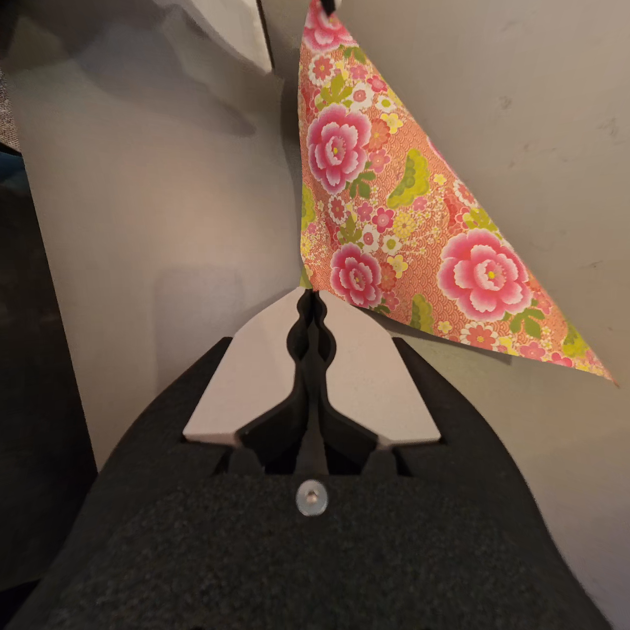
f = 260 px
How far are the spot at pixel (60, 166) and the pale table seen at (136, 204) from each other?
5.4 centimetres

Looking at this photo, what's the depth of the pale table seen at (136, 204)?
15.4 centimetres

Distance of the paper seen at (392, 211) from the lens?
10.9 centimetres

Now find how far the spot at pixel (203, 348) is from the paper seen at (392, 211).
11.9 centimetres

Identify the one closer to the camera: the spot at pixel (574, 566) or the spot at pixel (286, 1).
The spot at pixel (574, 566)

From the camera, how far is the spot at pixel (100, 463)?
14.5 centimetres

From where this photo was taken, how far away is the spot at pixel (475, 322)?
9.8 centimetres

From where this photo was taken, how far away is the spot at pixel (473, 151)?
14.6 centimetres

